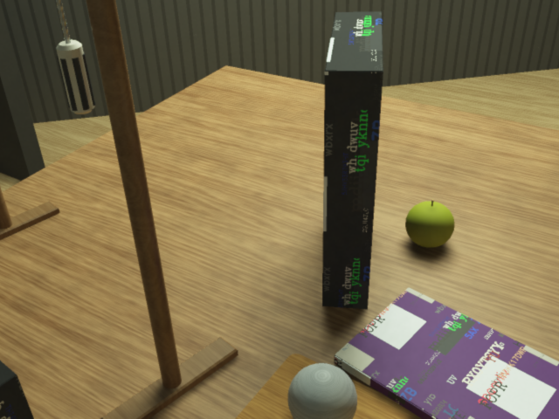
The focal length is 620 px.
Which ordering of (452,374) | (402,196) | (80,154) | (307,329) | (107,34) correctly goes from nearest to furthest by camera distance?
(107,34) → (452,374) → (307,329) → (402,196) → (80,154)

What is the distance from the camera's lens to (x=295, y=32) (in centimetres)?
285.4

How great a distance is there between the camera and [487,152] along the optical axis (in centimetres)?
107.1

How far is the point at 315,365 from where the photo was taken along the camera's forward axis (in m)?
0.603

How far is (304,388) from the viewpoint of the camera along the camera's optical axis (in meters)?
0.581

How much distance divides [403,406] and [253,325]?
0.199m

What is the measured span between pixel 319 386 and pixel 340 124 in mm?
255

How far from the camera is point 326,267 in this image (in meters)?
0.727

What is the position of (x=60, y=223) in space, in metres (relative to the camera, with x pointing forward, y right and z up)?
(0.931, -0.334, -0.021)

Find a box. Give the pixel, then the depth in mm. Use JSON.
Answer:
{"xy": [350, 155], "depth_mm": 641}

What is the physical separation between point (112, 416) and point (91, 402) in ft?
0.141

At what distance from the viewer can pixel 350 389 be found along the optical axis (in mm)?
587

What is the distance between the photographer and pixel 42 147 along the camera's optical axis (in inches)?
105.00

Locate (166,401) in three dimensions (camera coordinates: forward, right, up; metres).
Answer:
(0.636, -0.117, -0.199)

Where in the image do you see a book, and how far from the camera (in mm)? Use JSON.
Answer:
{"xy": [457, 366], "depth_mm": 662}

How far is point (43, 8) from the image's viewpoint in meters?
2.602

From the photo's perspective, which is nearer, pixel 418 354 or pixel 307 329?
pixel 418 354

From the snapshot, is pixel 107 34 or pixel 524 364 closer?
pixel 107 34

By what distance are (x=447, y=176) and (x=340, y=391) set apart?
1.738ft

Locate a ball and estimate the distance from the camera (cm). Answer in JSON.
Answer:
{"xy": [322, 394], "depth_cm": 57.3}

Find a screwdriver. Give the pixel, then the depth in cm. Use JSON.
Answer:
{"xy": [74, 71], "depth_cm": 50.2}
